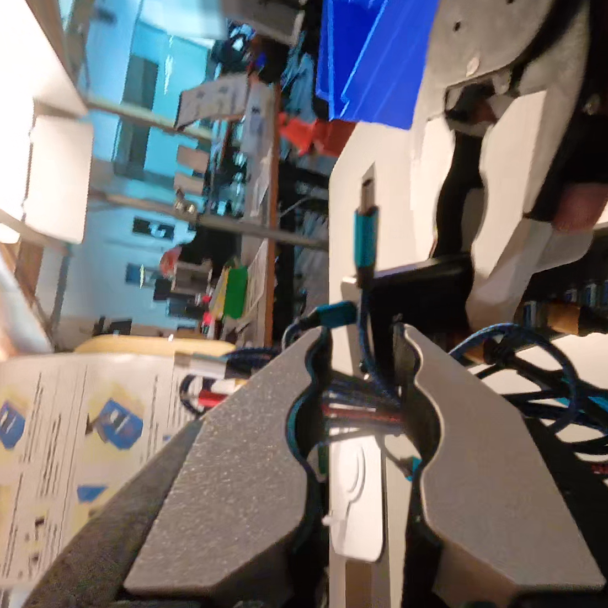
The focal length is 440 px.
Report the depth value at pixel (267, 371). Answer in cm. 11.2 centimeters
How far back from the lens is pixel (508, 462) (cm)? 7.5 centimeters
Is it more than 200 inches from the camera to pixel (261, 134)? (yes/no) No
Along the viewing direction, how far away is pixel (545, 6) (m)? 0.150 meters
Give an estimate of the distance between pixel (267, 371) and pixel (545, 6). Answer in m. 0.146 meters
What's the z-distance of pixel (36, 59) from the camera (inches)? 25.8 inches
